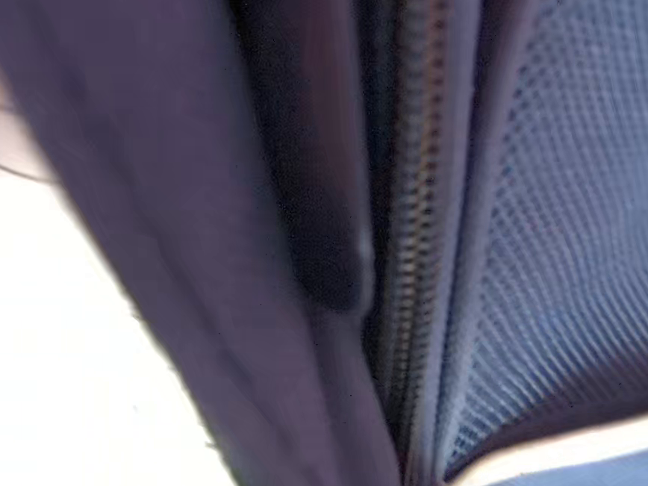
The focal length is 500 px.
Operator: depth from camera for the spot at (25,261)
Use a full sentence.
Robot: The spot at (25,261) appears at a camera distance of 0.11 m.
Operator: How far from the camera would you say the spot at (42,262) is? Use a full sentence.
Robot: The distance between the camera and the spot at (42,262) comes out to 0.12 m.
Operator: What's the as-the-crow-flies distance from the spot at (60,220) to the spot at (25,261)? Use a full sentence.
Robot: The spot at (60,220) and the spot at (25,261) are 0.01 m apart.
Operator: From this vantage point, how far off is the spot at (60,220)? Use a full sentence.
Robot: The scene depth at the spot at (60,220) is 0.11 m.
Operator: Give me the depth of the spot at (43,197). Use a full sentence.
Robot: The spot at (43,197) sits 0.11 m from the camera.
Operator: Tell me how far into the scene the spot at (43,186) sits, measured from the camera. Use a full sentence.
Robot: The depth of the spot at (43,186) is 0.11 m.
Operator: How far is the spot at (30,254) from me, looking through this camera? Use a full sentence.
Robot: In this image, the depth of the spot at (30,254) is roughly 0.11 m.
